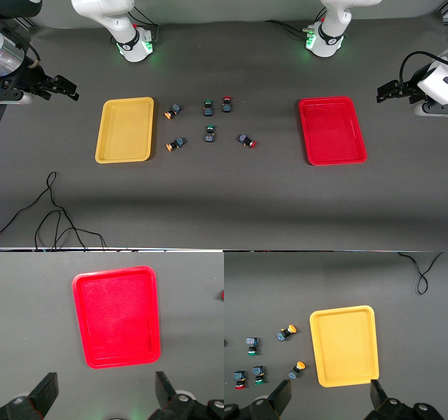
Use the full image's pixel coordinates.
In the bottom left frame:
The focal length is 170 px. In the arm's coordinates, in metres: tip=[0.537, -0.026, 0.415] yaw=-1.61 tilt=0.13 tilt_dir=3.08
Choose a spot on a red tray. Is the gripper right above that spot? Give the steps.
Red tray: pixel (78, 322)
Spot straight below the gripper: (114, 311)
Gap right in the image ~ -0.122 m
Gap up in the image ~ -0.031 m
Image right, in the arm's axes = (cos(yaw), sin(yaw)) = (cos(-1.61), sin(-1.61)) = (-0.039, -0.999)
Image up, in the arm's axes = (-sin(yaw), cos(yaw)) = (0.999, -0.039)
Move = gap right * image right + gap up * image up = -0.122 * (-0.039, -0.999) + (-0.031) * (0.999, -0.039) = (-0.026, 0.123) m
Target = tip + move = (0.537, -0.026) + (-0.026, 0.123) = (0.511, 0.097) m
Length of the move = sqrt((-0.026)**2 + 0.123**2) = 0.126 m
Lined up (within 0.02 m)? 0.126 >= 0.02, so no
